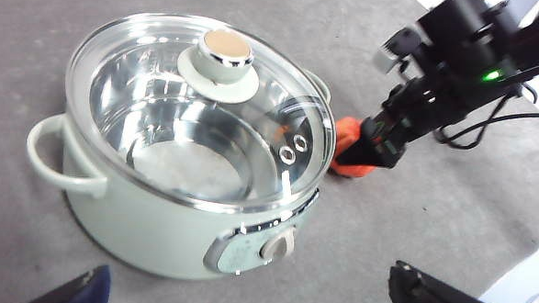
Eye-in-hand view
- the lid alignment move from the gripper's centerline (metres; use signs: + is right and down): [-0.071, -0.005]
- the pot handle seen at x=93, y=186 lateral displacement from the fingertips (metres; positive means right): -0.119
- forward reach from the gripper tips to the pot handle seen at x=93, y=186 (metres): 0.180
- axial distance tip to the lid (metres): 0.346
